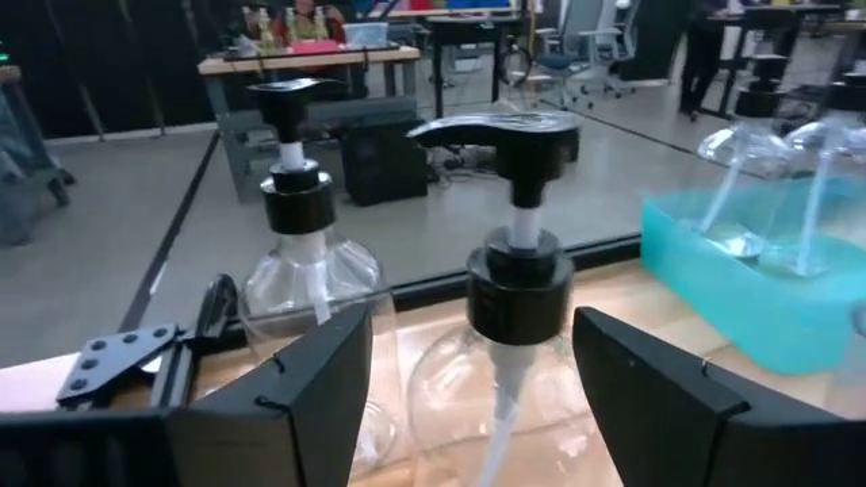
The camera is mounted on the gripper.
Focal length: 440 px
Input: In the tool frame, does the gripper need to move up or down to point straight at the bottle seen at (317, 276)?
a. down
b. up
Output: a
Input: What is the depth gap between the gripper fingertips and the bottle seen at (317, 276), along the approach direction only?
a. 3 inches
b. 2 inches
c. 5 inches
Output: a
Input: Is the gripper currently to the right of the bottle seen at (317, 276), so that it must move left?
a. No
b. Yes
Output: b
